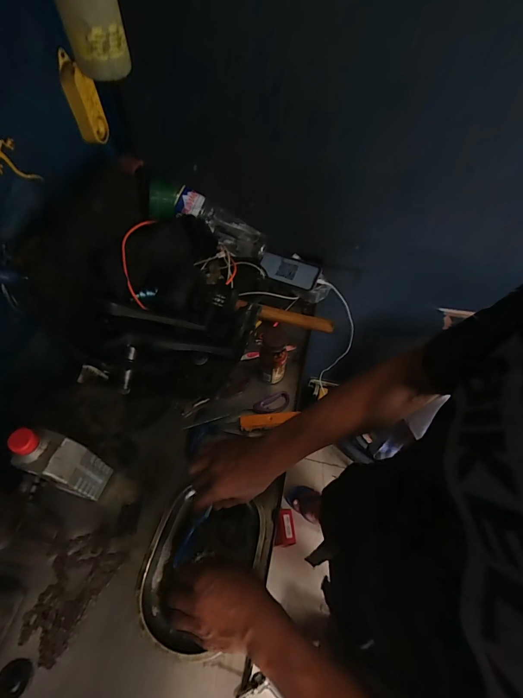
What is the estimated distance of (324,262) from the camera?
81.2cm

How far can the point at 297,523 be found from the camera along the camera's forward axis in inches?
49.09

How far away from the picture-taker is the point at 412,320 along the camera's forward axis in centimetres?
97.9

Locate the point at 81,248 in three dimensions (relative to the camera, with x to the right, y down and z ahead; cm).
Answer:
(-29.1, -16.2, 54.7)

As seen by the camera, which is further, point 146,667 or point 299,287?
point 299,287

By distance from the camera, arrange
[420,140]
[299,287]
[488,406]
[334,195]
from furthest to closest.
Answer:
1. [299,287]
2. [334,195]
3. [420,140]
4. [488,406]

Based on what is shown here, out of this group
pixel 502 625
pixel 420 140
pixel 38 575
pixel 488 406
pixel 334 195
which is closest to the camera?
pixel 502 625

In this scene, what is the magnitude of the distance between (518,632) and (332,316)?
77.8 centimetres

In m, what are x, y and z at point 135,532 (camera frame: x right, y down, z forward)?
(-0.195, 0.284, 0.525)

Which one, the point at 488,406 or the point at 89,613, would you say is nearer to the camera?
the point at 488,406

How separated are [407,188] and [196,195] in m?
0.419

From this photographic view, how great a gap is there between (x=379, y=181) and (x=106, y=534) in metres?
0.759

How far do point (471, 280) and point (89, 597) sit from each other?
3.310 feet

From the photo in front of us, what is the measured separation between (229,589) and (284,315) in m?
0.424

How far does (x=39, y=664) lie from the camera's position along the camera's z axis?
1.418 feet

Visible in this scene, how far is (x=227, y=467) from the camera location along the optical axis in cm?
47.0

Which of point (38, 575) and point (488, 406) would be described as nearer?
point (488, 406)

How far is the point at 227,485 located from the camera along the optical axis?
460mm

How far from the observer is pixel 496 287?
85.0cm

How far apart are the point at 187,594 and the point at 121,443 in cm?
28.1

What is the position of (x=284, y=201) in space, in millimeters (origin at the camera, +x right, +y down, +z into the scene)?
(48, -313, 719)

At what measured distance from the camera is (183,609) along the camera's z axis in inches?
16.29

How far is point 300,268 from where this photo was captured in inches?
31.13
